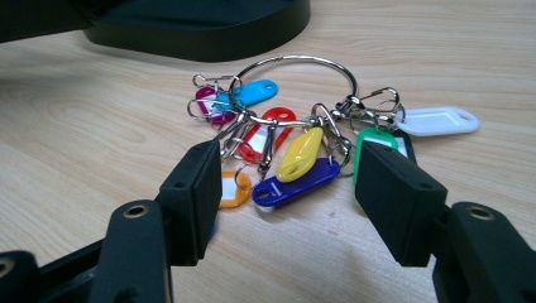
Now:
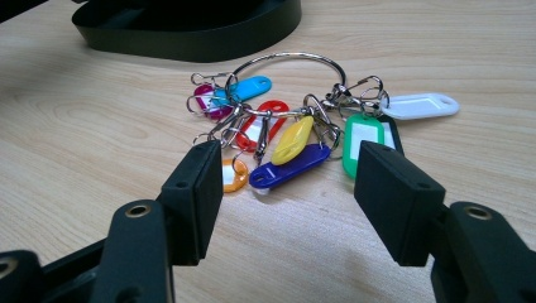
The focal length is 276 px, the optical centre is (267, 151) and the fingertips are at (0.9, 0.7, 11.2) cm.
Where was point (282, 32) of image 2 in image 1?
[290, 32]
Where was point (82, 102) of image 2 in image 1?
[78, 100]
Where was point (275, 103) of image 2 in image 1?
[282, 110]
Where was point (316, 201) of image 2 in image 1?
[324, 222]
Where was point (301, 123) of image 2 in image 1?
[309, 134]
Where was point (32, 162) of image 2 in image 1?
[22, 163]
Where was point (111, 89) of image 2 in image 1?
[109, 86]
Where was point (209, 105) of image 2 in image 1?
[211, 110]
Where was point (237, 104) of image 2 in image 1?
[241, 110]
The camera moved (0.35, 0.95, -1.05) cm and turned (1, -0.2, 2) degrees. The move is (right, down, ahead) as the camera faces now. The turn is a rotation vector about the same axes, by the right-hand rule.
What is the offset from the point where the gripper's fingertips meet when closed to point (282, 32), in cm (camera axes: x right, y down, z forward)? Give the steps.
Same point in image 1: (290, 32)
Lens distortion: small
Without the rotation = (290, 32) rotated by (-1, 0.2, -2) degrees = (287, 37)
Shift in x = 287 − 282 = 5 px, too small to triangulate
Depth by eye ≈ 25.5 cm
Right of the camera = (x − centre x) × depth / focal length = (282 − 267) × 25.5 / 276 = 1.4 cm
Down from the camera = (y − centre y) × depth / focal length = (32 − 151) × 25.5 / 276 = -11.0 cm
From the fingertips = (right, down, depth) − fingertips = (1.4, -11.0, 25.5) − (0.9, 0.7, 11.2) = (0.5, -11.7, 14.3) cm
Would the fingertips close on that exact spot? no
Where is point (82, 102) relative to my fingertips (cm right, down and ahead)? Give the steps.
Same point in image 1: (78, 100)
Lens distortion: small, but there's too little parallax to triangulate reliably
Depth by eye ≈ 24.8 cm
Right of the camera ≈ -16.8 cm
Down from the camera ≈ -4.4 cm
From the fingertips = (right, down, depth) − fingertips = (-16.8, -4.4, 24.8) − (0.9, 0.7, 11.2) = (-17.7, -5.1, 13.6) cm
Would the fingertips close on that exact spot? no
